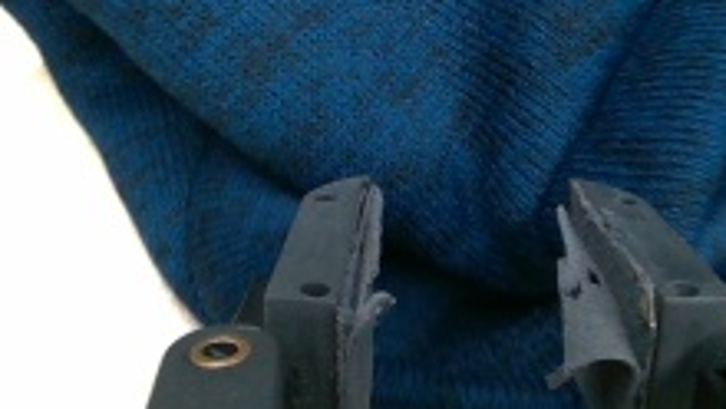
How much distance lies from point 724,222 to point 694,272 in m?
0.048

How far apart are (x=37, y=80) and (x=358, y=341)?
0.386 ft

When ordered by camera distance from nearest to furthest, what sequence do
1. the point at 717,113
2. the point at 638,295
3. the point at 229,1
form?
the point at 638,295, the point at 717,113, the point at 229,1

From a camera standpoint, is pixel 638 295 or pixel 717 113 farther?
pixel 717 113

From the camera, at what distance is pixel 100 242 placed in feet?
0.469

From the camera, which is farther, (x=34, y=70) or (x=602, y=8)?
(x=34, y=70)

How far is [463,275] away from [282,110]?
0.041m

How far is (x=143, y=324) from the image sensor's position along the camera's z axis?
0.135m

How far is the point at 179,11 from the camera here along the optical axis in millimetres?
131

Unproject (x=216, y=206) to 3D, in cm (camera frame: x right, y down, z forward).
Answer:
(-2.5, 0.0, 12.3)

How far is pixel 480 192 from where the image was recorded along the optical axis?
129 mm

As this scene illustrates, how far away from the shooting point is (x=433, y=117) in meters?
0.134

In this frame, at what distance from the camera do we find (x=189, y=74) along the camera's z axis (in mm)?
130

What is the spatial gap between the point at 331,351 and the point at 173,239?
7.1 centimetres

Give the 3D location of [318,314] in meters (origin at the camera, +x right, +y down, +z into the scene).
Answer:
(-0.004, 0.011, 0.074)

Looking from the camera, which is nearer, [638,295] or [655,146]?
[638,295]

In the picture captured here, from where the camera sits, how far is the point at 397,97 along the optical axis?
0.428 feet

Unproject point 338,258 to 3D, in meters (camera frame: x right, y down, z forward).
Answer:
(-0.003, 0.006, 0.082)

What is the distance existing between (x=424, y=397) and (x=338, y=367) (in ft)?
0.129

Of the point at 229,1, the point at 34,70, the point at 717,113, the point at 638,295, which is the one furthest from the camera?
the point at 34,70

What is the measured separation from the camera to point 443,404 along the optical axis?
0.359 ft

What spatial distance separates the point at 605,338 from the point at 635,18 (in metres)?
0.080

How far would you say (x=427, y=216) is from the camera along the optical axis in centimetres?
11.9
